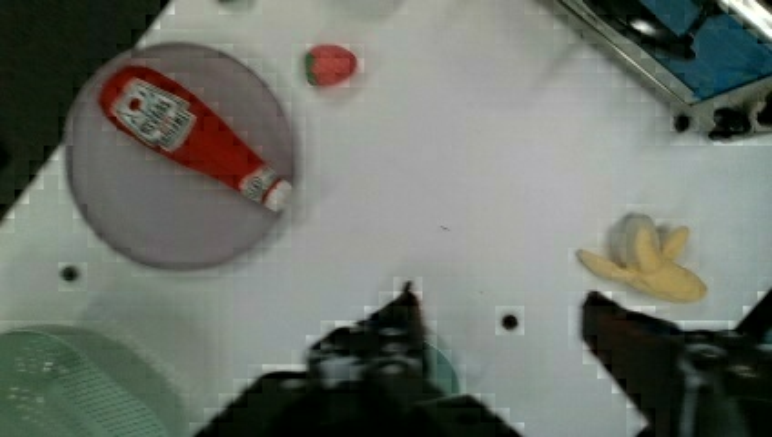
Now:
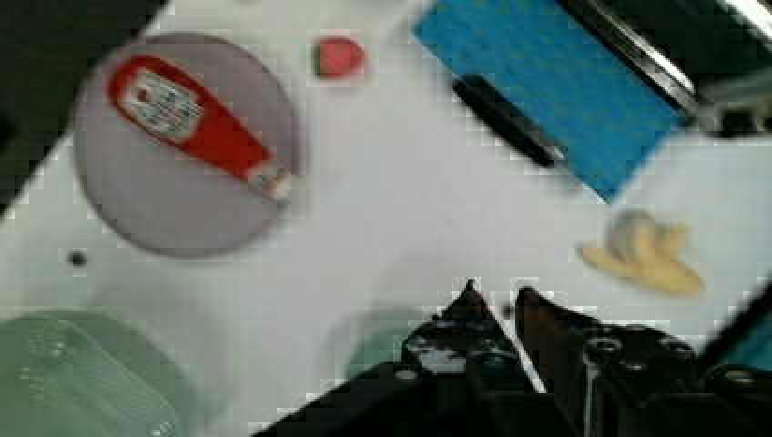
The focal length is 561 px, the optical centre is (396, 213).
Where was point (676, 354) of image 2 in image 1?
on the gripper
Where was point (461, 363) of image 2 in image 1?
on the gripper
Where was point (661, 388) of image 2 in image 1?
on the gripper
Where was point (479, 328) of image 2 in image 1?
on the gripper
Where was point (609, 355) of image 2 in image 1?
on the gripper
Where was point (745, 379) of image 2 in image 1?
on the gripper
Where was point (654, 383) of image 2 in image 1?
on the gripper
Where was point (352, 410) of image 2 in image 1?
on the gripper
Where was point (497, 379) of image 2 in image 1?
on the gripper
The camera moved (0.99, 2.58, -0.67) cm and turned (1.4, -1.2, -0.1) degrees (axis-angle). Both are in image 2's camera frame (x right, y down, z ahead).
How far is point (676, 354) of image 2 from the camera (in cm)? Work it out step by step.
In image 1: it moves with the camera, so can't triangulate
Depth ≈ 11.7 cm
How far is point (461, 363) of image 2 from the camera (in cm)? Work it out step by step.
In image 1: it moves with the camera, so can't triangulate
Depth ≈ 11.4 cm
